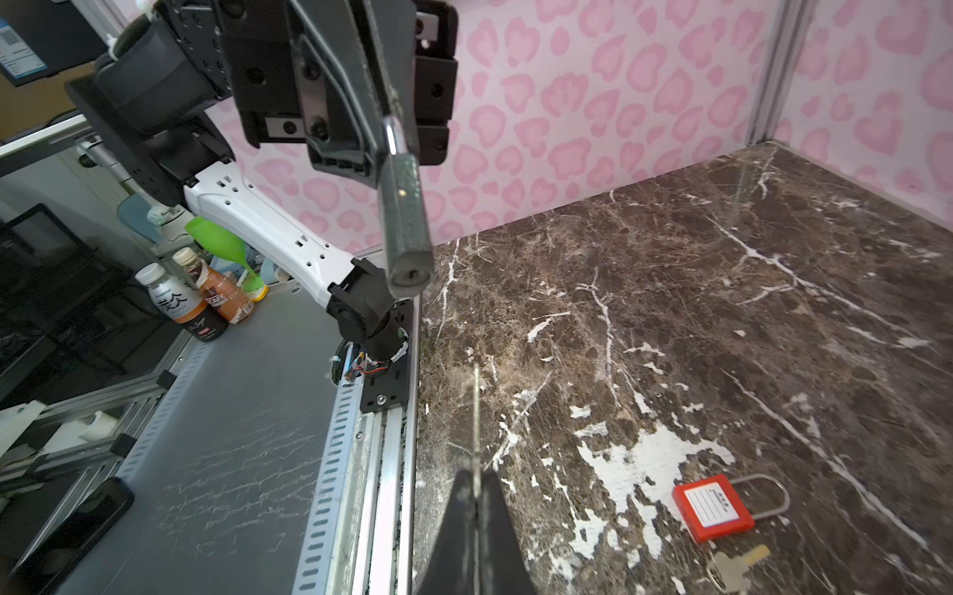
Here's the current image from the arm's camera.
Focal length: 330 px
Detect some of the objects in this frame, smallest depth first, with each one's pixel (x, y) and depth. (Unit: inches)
1. brass key: [727, 573]; 10.5 in
2. red padlock: [711, 507]; 11.1 in
3. plastic beverage bottle: [179, 301]; 25.1 in
4. plastic beverage bottle: [217, 290]; 26.6 in

